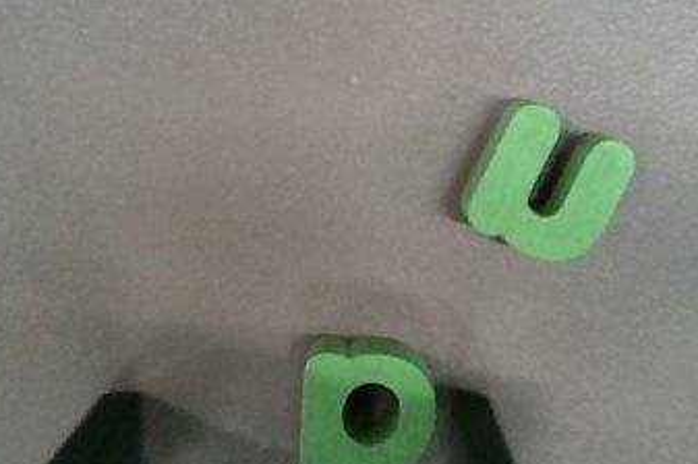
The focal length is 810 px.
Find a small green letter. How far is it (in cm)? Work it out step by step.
Pixel: (349, 438)
Opposite edges: (301, 426), (433, 426)
Span in pixels = 433 - 301 = 132 px
True span: about 2.4 cm
Depth = focal length * true span / span in pixels = 810 * 2.4 / 132 = 14.7 cm
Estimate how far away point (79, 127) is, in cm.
14.3
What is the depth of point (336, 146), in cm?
14.3
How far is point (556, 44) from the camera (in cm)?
13.9
